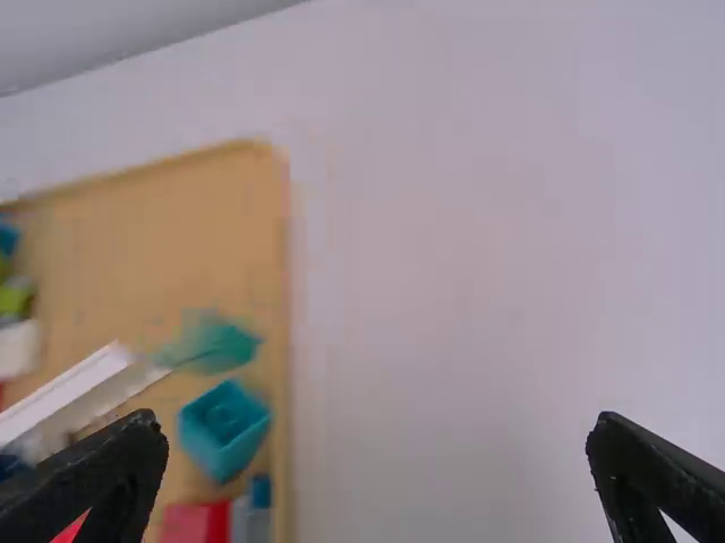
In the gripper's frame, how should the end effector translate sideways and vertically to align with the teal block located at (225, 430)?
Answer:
6.8 centimeters to the left / 8.2 centimeters down
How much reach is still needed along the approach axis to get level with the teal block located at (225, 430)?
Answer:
~8.2 centimeters
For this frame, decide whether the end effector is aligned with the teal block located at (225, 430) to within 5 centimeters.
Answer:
no
